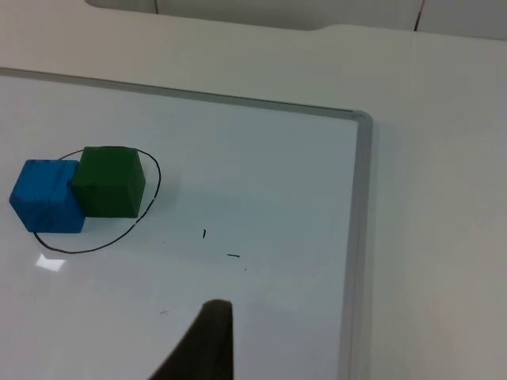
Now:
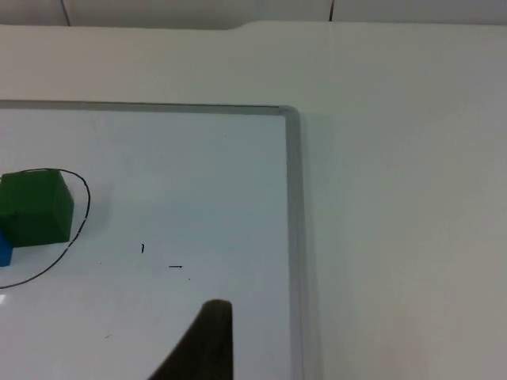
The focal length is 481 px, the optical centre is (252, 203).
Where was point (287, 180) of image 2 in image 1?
[353, 186]
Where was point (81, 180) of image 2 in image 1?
[155, 162]
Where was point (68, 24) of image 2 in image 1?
[156, 12]
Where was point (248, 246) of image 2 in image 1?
[306, 246]
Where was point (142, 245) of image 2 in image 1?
[205, 230]
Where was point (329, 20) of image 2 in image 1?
[414, 30]
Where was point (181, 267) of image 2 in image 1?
[238, 256]
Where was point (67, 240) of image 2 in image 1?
[136, 216]
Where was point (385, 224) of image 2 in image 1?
[450, 242]
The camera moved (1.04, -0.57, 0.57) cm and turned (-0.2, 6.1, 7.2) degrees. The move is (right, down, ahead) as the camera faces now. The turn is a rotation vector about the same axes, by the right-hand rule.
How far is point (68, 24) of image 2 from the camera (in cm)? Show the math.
In image 1: (156, 12)
Lens distortion: small
With the camera's turn undone = (156, 12) rotated by (0.2, -6.1, -7.2) degrees = (77, 21)
Shift in x = 77 - 68 = 9 px, too small to triangulate
Depth by eye ~ 74.5 cm
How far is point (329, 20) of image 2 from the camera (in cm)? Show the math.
In image 1: (414, 30)
Lens distortion: small
With the camera's turn undone = (414, 30) rotated by (0.2, -6.1, -7.2) degrees = (337, 17)
Shift in x = 337 - 329 = 8 px, too small to triangulate
Depth by eye ~ 71.4 cm
